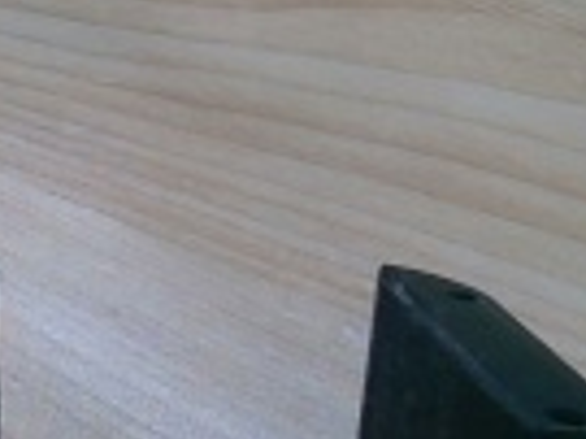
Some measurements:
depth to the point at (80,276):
156 mm
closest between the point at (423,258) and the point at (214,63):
the point at (423,258)
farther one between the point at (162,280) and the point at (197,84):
the point at (197,84)
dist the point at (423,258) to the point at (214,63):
62 mm
